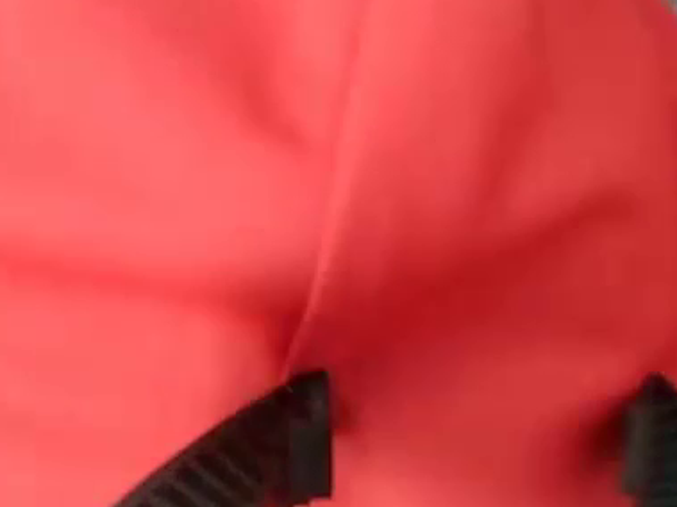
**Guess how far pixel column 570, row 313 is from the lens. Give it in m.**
0.126 meters

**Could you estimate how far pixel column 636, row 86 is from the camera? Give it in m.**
0.123 meters

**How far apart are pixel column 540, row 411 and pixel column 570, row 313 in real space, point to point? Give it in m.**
0.017 meters

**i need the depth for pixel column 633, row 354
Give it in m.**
0.126 meters

